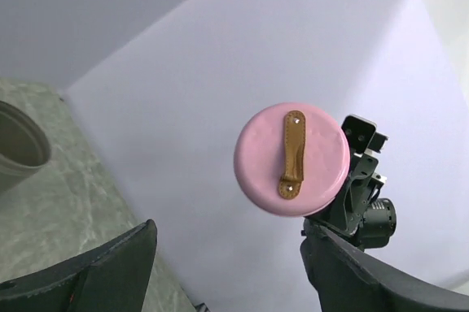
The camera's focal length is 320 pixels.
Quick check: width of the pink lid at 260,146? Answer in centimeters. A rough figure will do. Close to 10 centimeters.
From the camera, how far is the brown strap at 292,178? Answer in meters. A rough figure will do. The brown strap at 292,178 sits about 0.27 meters away.
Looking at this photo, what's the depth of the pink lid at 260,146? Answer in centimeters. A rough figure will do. Roughly 29 centimeters from the viewpoint.
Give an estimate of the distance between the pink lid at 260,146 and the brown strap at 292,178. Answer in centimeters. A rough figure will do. My estimate is 4 centimeters.
